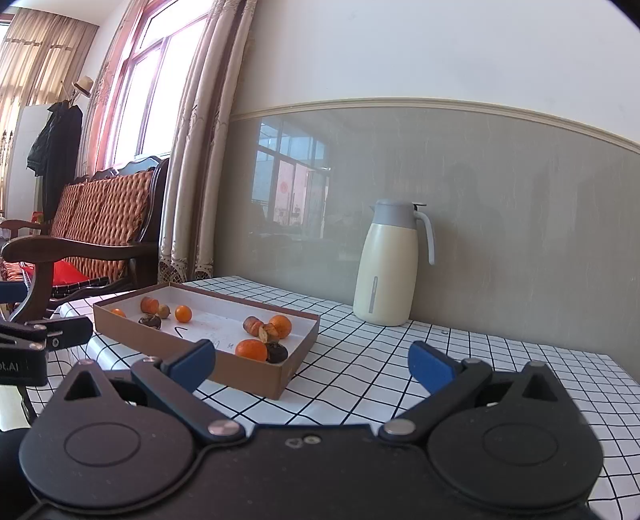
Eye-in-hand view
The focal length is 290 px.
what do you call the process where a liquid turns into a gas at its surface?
evaporation

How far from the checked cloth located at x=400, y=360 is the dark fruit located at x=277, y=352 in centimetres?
20.9

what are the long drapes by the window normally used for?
they're used to block light and give privacy.

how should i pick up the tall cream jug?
by its handle, keeping it upright

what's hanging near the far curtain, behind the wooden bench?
a dark jacket

